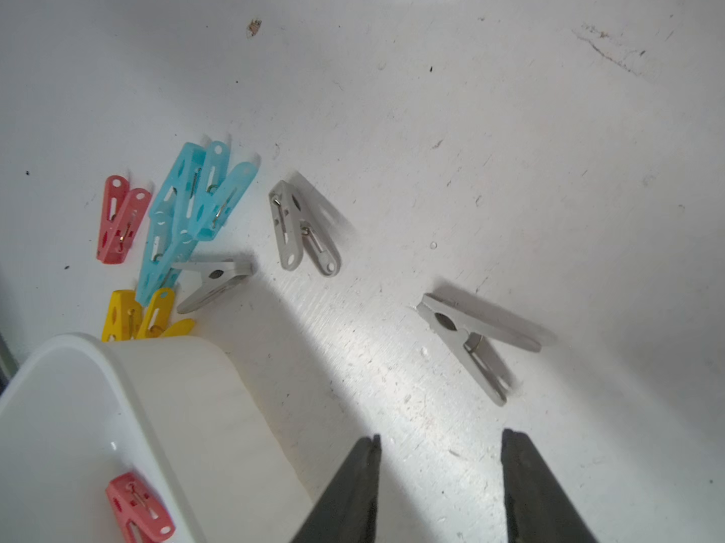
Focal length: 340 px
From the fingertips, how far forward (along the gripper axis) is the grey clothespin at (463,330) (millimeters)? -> Approximately 69 mm
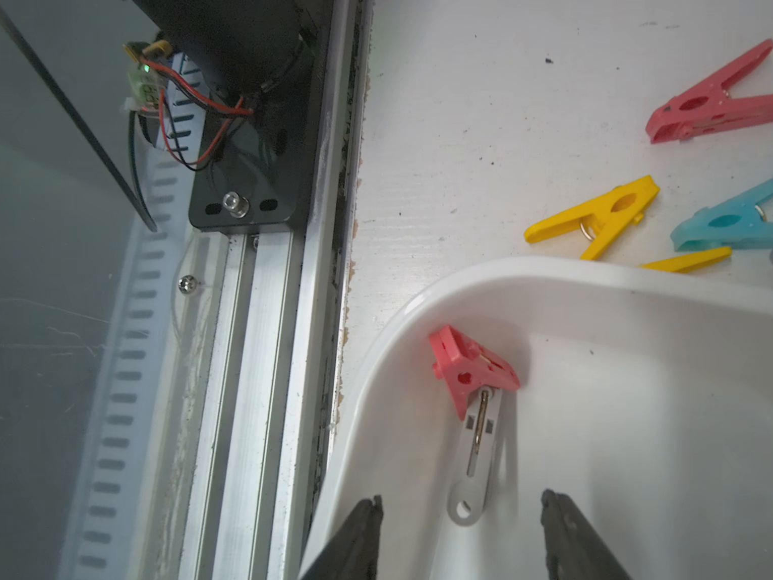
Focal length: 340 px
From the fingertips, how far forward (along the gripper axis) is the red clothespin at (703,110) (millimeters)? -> Approximately 104 mm
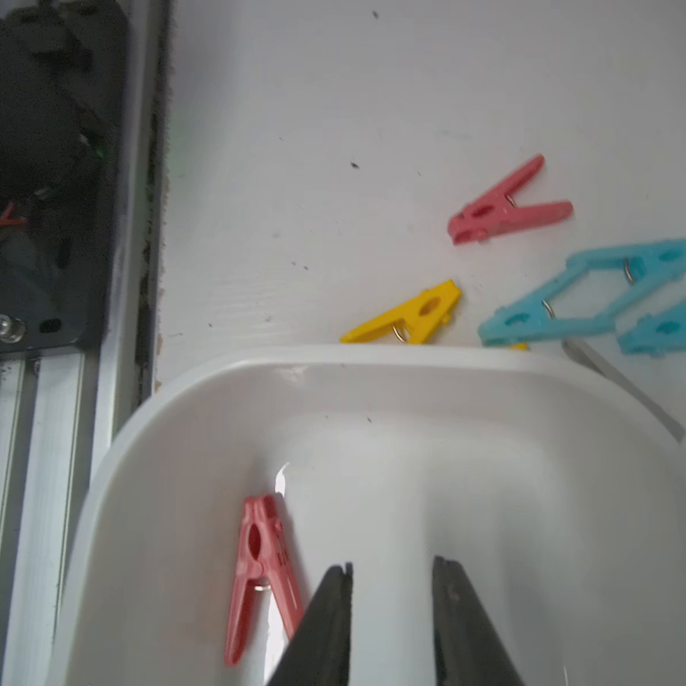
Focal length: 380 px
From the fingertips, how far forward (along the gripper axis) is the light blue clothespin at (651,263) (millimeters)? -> Approximately 105 mm
